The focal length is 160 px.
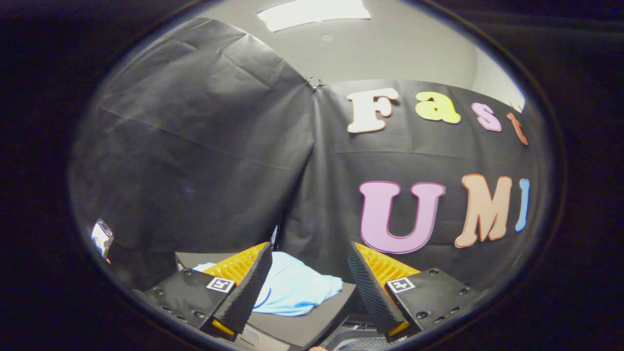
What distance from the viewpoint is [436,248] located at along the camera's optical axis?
373mm

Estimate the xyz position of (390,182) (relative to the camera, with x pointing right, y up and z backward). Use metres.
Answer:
(0.252, 0.000, -0.506)

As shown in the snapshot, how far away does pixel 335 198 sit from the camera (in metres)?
0.603

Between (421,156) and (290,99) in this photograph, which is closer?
(421,156)

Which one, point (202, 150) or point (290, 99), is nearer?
point (202, 150)

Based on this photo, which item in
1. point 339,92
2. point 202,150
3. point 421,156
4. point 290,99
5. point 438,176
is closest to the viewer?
point 202,150

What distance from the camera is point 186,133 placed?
297mm

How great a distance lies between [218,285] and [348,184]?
22.29 inches

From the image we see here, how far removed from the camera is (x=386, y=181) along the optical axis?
514 mm

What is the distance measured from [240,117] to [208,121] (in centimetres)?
11.3

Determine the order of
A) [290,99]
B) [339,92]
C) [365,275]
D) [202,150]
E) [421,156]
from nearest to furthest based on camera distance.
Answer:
[365,275]
[202,150]
[421,156]
[290,99]
[339,92]

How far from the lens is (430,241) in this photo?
1.284ft

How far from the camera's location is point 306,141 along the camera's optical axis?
2.138ft

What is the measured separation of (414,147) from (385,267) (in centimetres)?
54.3

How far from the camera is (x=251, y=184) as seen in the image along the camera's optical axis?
1.538ft

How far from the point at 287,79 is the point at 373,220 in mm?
805

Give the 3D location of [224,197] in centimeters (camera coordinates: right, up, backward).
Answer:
(-25.9, -5.1, -39.7)

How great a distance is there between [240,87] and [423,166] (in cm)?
70.5

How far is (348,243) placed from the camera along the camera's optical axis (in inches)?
21.15

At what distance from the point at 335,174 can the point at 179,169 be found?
53.8 cm

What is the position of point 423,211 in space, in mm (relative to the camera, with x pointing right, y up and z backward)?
(347, -110, -423)

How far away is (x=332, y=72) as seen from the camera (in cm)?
78.7
